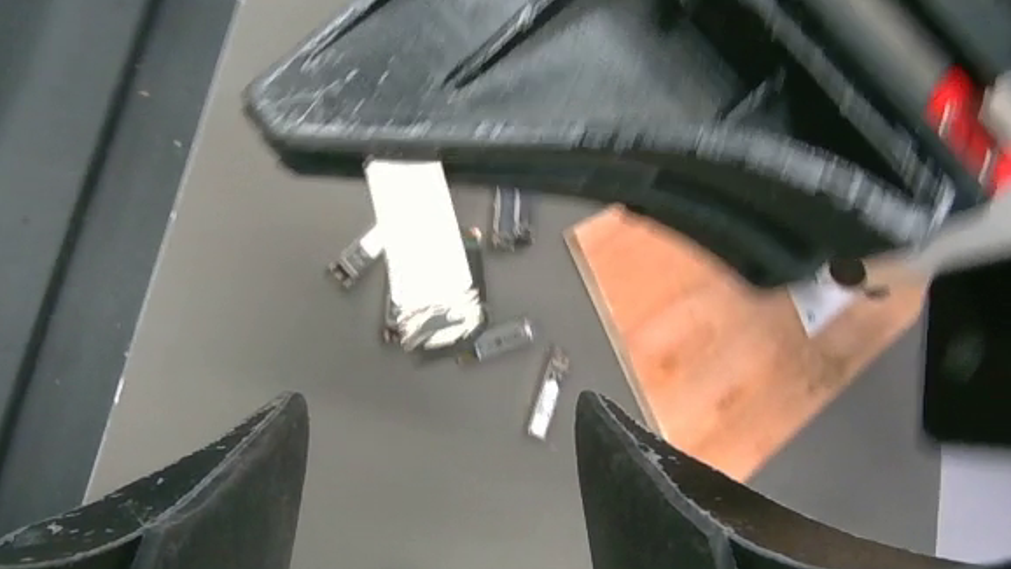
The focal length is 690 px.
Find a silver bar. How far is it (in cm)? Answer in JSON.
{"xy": [557, 366], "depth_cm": 43.6}
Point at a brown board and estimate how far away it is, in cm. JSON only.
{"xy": [728, 375], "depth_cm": 49.9}
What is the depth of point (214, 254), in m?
0.349
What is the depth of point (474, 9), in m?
0.128
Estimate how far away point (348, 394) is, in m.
0.375
